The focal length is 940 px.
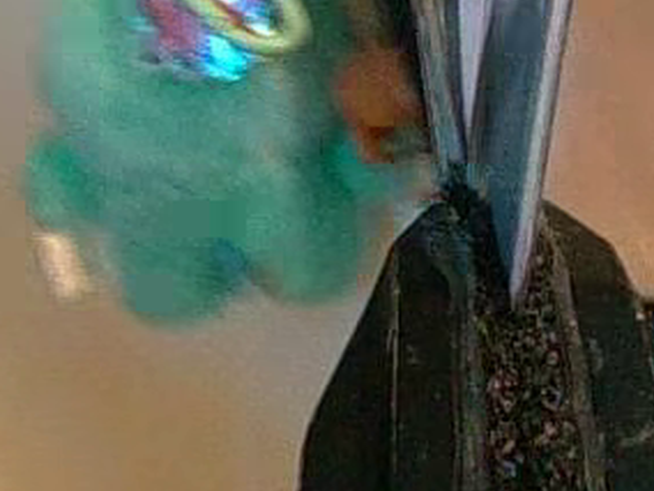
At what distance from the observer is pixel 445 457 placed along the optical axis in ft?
0.23

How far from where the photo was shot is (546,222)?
3.53 inches

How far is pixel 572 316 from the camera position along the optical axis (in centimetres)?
8.0

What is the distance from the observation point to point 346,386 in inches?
3.00

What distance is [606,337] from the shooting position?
0.255 ft

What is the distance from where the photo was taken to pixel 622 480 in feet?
0.22

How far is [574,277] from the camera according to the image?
83mm

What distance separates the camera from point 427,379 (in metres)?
0.07

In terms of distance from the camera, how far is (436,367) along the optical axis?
7.5 cm
